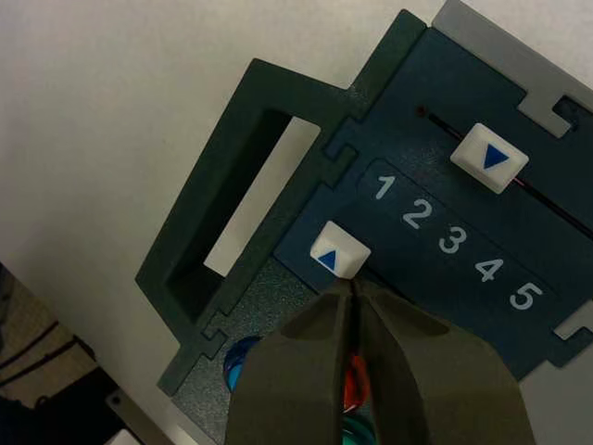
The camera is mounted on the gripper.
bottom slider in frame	Y
